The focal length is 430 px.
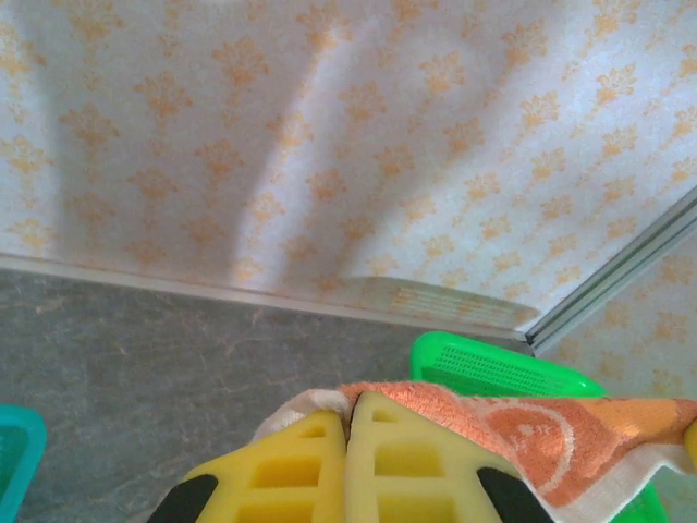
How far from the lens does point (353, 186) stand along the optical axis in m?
0.585

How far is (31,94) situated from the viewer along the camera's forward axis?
0.445m

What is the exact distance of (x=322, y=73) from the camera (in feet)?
1.535

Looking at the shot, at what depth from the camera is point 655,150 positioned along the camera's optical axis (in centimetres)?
59.7

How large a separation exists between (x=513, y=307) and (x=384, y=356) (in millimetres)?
312

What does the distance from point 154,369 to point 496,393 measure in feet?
1.747

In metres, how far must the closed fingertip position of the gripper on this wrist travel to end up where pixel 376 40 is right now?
0.447

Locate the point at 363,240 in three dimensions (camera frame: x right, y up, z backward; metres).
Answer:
(0.031, 0.034, -0.662)

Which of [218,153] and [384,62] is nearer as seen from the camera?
[384,62]

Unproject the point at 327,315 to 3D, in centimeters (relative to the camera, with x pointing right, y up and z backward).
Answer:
(-2.7, -8.9, -72.0)

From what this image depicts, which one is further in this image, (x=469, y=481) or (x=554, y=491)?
(x=554, y=491)

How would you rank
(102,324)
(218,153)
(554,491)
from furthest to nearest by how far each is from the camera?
1. (102,324)
2. (218,153)
3. (554,491)

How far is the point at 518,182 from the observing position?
24.15 inches

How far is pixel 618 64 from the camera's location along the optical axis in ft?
1.635

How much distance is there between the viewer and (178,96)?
46.6cm

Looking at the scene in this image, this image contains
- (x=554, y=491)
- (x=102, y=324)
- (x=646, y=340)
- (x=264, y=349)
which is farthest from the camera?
(x=646, y=340)

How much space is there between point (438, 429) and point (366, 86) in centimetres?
46.8

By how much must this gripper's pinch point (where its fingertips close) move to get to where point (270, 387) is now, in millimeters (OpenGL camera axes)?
(-102, -138, -500)

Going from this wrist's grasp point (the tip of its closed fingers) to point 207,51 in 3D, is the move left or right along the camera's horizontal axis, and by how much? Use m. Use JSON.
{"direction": "left", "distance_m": 0.141}

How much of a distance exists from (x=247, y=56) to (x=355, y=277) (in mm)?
386

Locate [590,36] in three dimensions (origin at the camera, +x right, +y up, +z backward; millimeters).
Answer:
(275, 251, -470)

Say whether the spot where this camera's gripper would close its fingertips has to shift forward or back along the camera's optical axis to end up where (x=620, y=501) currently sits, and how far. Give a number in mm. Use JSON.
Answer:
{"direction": "forward", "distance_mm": 88}

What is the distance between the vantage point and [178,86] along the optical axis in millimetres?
459

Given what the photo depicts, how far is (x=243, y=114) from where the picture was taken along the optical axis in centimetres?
49.1

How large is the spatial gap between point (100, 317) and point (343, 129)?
15.88 inches

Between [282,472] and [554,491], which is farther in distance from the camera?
[554,491]

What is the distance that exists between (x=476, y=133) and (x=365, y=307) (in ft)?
1.191
